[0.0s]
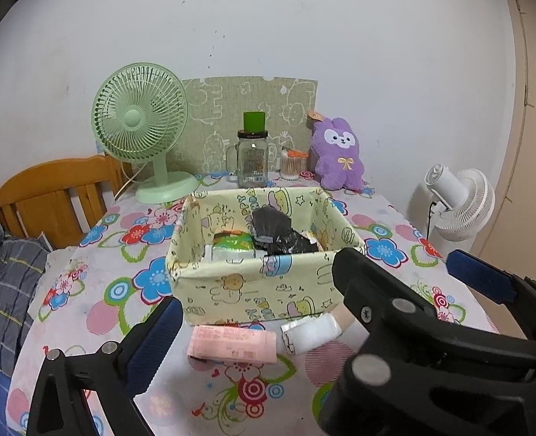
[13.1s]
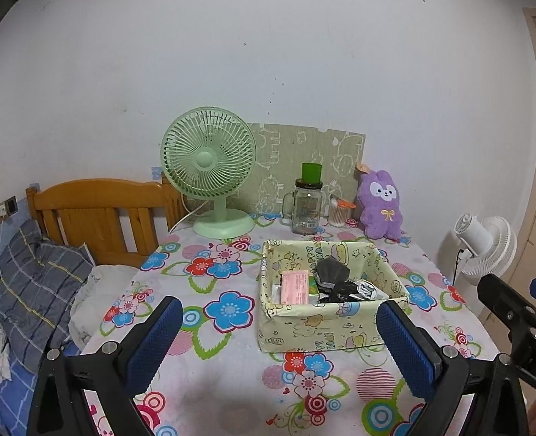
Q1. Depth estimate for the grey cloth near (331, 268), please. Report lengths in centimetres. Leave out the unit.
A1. 35.8

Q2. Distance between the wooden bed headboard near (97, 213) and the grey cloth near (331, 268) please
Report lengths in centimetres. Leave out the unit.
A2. 86.6

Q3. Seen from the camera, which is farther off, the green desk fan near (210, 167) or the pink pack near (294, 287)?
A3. green desk fan

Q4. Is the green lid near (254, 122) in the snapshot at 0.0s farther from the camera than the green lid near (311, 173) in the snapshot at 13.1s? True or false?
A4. False

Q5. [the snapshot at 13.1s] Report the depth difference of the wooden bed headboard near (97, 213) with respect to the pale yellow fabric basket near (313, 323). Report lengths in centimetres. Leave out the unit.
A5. 48.9

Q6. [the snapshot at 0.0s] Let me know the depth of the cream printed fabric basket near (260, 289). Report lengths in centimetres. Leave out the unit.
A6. 21.6

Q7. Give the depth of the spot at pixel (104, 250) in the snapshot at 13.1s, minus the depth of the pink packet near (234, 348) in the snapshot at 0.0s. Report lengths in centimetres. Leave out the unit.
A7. 59.2

